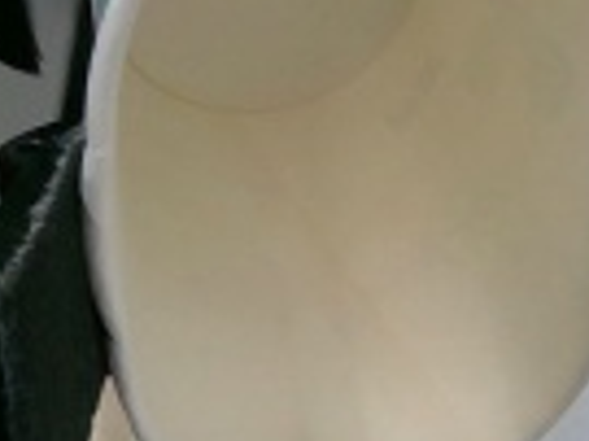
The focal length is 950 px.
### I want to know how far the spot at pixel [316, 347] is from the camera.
126 millimetres

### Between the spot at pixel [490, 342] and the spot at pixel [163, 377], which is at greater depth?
the spot at pixel [490, 342]

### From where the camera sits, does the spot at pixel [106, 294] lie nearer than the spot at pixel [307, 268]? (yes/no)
yes

